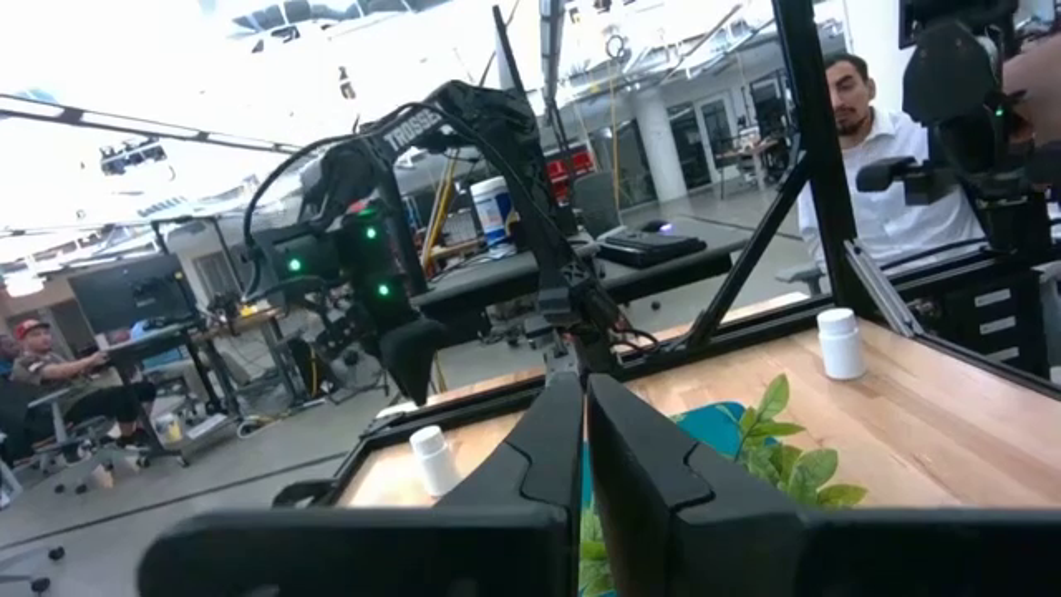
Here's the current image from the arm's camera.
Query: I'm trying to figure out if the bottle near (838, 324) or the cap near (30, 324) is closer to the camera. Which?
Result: The bottle.
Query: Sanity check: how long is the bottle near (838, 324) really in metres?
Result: 0.08 metres.
